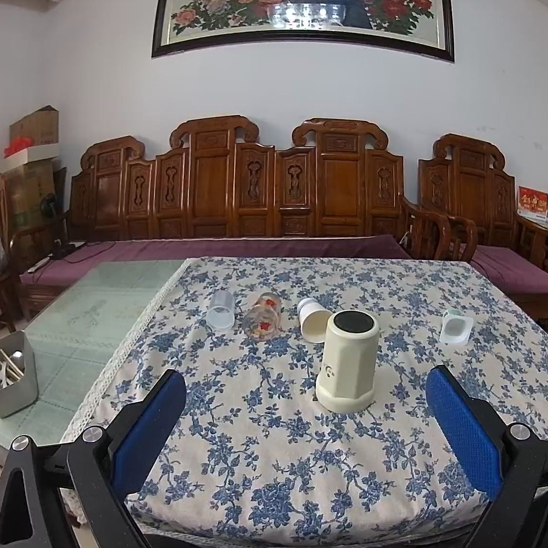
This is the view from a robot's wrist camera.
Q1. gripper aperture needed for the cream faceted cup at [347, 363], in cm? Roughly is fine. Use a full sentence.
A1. The real-world width of the cream faceted cup at [347, 363] is close to 7cm.

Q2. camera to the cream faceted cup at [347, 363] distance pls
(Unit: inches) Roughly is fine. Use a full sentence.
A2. The distance between the lens and the cream faceted cup at [347, 363] is 15in.

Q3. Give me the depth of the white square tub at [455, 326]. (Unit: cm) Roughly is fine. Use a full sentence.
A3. The range from the camera to the white square tub at [455, 326] is 55cm.

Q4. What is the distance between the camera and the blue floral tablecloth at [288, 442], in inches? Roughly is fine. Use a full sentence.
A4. Relative to the camera, the blue floral tablecloth at [288, 442] sits at a depth of 14in.

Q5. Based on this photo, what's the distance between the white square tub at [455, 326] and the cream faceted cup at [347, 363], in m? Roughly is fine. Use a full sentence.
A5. From the white square tub at [455, 326] to the cream faceted cup at [347, 363] it is 0.31m.

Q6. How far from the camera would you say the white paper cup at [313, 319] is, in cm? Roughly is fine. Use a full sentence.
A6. Relative to the camera, the white paper cup at [313, 319] sits at a depth of 55cm.

